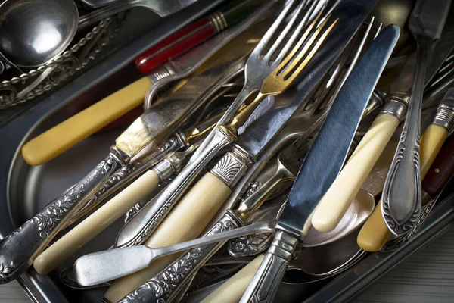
Q1. the depth at the silverware at <146, 256> in metres? Leave out the unit.
A1. 0.415

Q2. Are the camera and the knife handle at <188, 217> more than 0.7 m apart?
A2. no

Q3. How far is the silver fork handle at <407, 161> from me, looking through this camera in metres? Leave out the unit.
A3. 0.430

Q4. Camera-to-dark blue knife blade at <336, 134> range in metres? Leave out the unit.
A4. 0.429

